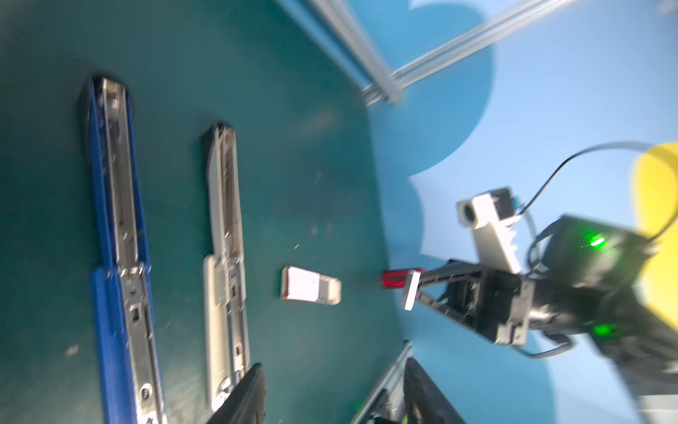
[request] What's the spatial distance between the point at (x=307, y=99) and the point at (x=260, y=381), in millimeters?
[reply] 474 millimeters or so.
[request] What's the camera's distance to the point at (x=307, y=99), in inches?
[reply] Depth: 18.0 inches.
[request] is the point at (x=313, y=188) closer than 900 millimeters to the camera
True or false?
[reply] true
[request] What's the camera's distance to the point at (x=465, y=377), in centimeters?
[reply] It's about 65.1 centimeters away.
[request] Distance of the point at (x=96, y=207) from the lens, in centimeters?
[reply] It's roughly 17.9 centimeters from the lens.
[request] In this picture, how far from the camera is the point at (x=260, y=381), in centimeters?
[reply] Maybe 8.5 centimeters.
